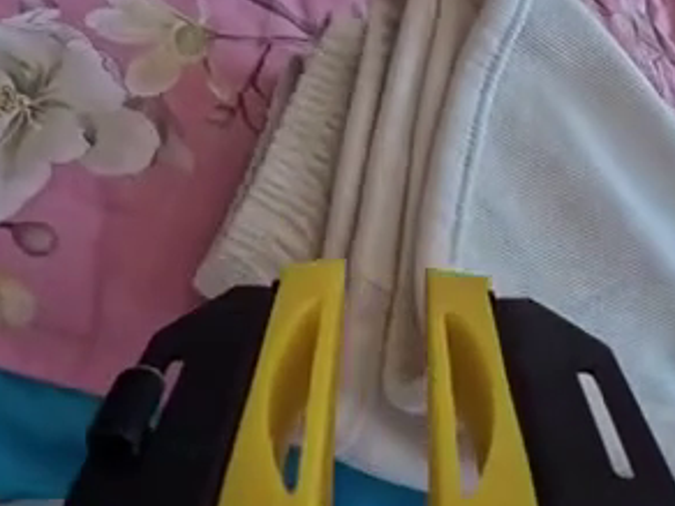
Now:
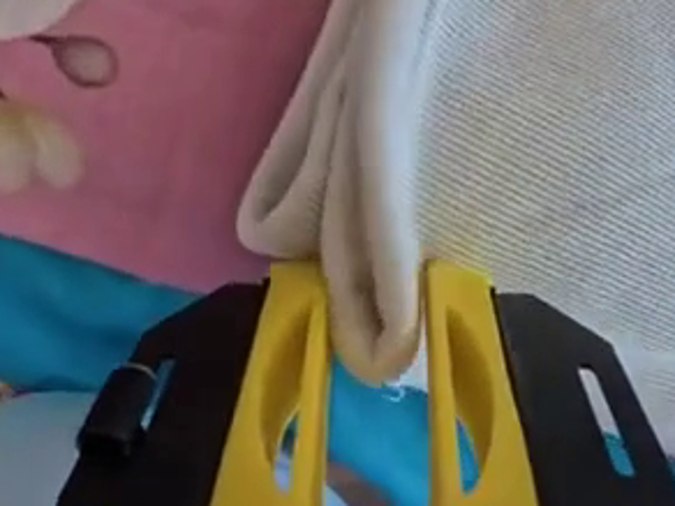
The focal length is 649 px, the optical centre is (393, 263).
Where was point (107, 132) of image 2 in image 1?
[52, 286]
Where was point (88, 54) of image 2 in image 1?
[37, 233]
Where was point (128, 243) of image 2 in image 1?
[72, 366]
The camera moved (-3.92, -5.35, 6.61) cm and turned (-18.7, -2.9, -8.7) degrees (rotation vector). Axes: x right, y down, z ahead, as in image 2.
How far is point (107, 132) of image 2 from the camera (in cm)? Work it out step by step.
In image 1: (52, 286)
Lens distortion: too large to triangulate
Depth ≈ 17.9 cm
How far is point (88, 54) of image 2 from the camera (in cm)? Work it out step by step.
In image 1: (37, 233)
Lens distortion: too large to triangulate
Depth ≈ 17.4 cm
